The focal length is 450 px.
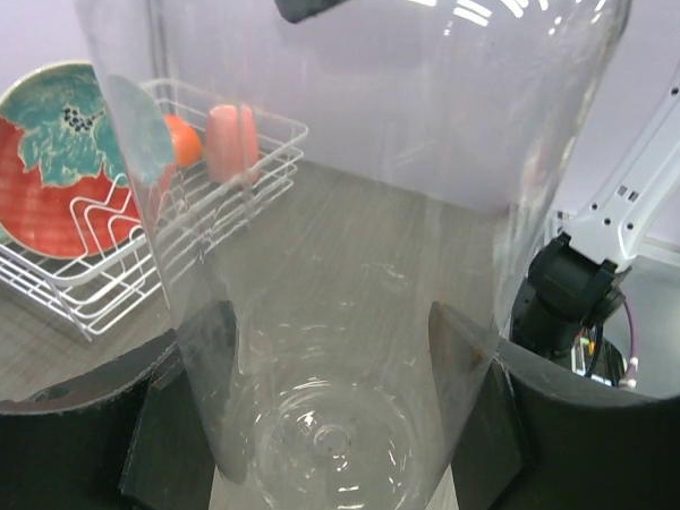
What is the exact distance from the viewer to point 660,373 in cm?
51.7

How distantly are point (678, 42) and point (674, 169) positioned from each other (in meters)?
0.319

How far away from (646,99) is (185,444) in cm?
73.4

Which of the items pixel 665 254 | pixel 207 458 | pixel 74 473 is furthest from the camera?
pixel 665 254

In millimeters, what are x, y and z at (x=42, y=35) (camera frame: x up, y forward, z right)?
(322, 651, -437)

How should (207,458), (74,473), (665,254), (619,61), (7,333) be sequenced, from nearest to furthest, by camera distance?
1. (74,473)
2. (207,458)
3. (7,333)
4. (619,61)
5. (665,254)

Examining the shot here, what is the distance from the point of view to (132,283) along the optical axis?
518 mm

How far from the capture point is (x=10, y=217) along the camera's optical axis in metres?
0.436

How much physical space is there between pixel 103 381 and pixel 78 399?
11 mm

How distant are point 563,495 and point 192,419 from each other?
7.7 centimetres

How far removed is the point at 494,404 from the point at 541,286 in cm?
40.1

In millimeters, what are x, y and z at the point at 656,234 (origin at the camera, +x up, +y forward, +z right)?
(34, 703, 508)

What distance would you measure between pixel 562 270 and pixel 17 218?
545 millimetres

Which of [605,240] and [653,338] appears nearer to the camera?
[605,240]

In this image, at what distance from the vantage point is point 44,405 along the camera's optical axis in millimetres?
66

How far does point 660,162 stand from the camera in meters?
0.368

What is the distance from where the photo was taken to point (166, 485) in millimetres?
87

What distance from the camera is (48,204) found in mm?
475

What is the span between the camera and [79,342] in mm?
456

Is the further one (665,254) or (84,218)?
(665,254)

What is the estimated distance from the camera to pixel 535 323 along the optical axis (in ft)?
1.587

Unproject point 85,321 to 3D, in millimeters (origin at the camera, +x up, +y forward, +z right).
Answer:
(-71, 472, -271)

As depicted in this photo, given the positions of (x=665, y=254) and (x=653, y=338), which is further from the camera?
(x=665, y=254)
